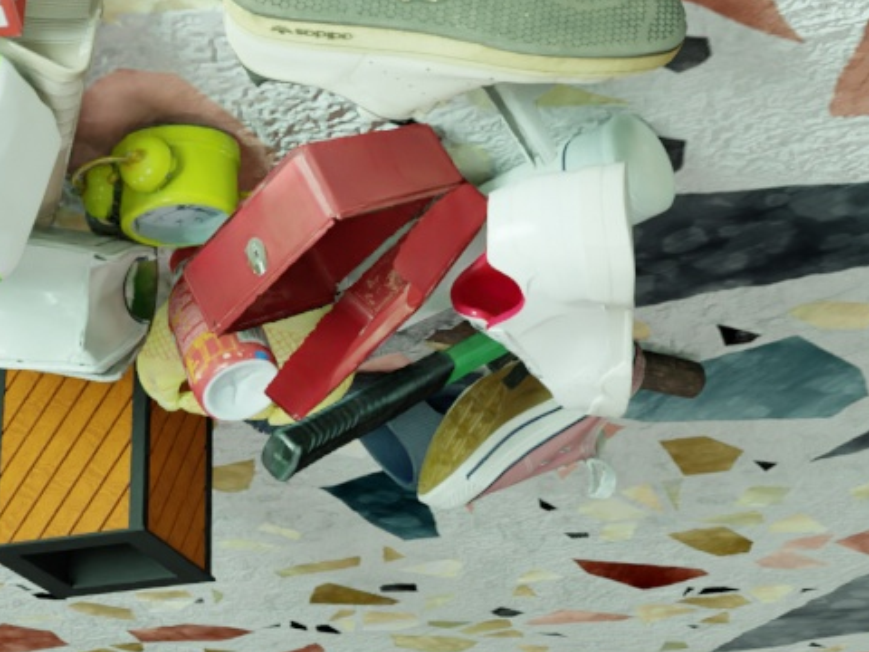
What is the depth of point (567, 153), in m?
1.05
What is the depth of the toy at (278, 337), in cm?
122.7
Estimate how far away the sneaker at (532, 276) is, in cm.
100.7
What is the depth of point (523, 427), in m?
1.21
